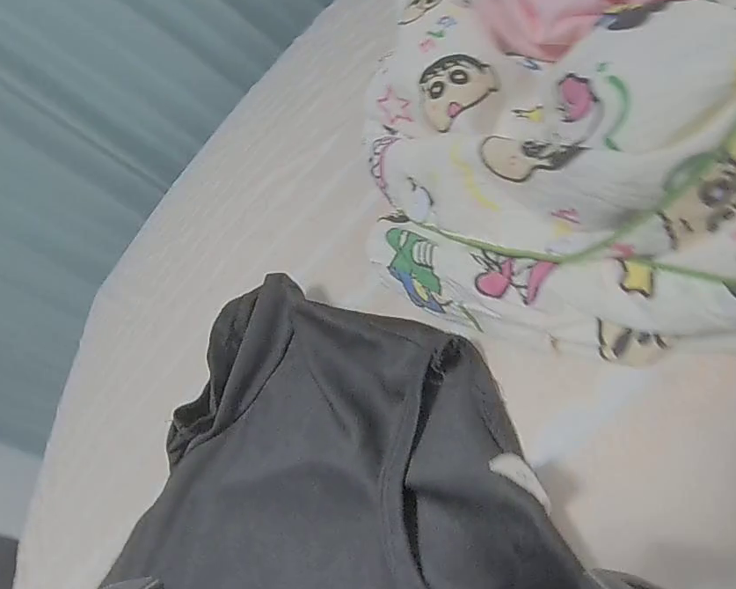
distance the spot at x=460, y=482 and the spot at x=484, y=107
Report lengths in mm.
around 177 mm

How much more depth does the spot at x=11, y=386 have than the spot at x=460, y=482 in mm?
around 1573 mm

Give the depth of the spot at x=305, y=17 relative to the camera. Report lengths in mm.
around 1345 mm

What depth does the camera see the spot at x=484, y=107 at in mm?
around 221 mm

